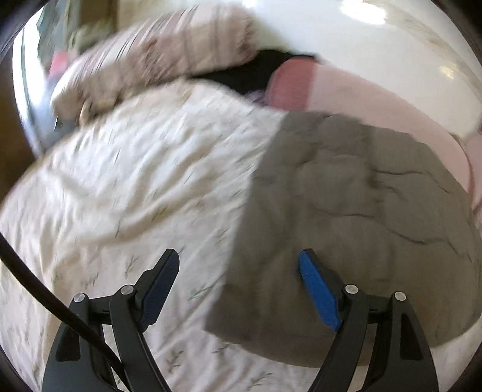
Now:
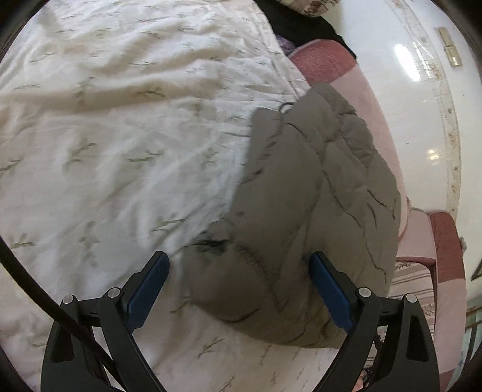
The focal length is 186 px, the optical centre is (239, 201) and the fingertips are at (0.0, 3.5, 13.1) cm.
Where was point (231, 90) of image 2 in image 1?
[227, 172]
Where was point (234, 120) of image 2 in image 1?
[236, 196]
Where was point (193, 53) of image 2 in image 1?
[182, 164]
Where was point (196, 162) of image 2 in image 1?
[210, 245]
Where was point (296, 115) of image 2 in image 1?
[262, 165]
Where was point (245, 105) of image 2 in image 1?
[243, 177]
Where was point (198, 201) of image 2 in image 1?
[220, 270]
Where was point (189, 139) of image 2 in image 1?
[201, 230]
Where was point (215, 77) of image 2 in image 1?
[205, 173]
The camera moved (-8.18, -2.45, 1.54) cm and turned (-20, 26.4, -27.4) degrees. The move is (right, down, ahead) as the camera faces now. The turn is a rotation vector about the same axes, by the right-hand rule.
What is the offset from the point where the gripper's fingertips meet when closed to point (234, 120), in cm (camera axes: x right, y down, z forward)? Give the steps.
Same point in image 1: (236, 196)
Lens distortion: small
With the camera's turn undone = (236, 196) rotated by (20, -26.4, 27.4) degrees = (163, 100)
Shift in x = 163 - 234 = -71 px
Pixels from centre = 163 - 239 = -76 px
Depth = (focal length · move right - pixels from centre · move ahead) / shift = (186 · (-8.18) - (-76) · 1.54) / (-71) = (-1521.48 - (-117.04)) / (-71) = -1404.44 / (-71) = 19.8 cm
Right of the camera ≈ -0.6 cm
Down from the camera ≈ -9.2 cm
Offset = (right, down, depth) - fingertips = (-0.6, -9.2, 19.8) - (0.0, 3.5, 13.1) = (-0.6, -12.7, 6.7) cm
If I closed now, would that point be between the fingertips? no
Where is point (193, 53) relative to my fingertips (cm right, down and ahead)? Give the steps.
Same point in image 1: (182, 164)
Lens distortion: too large to triangulate
Estimated depth ≈ 16.3 cm
Right of the camera ≈ -5.4 cm
Down from the camera ≈ -17.5 cm
Offset = (right, down, depth) - fingertips = (-5.4, -17.5, 16.3) - (0.0, 3.5, 13.1) = (-5.4, -21.0, 3.2) cm
If I closed now, would that point be between the fingertips? no
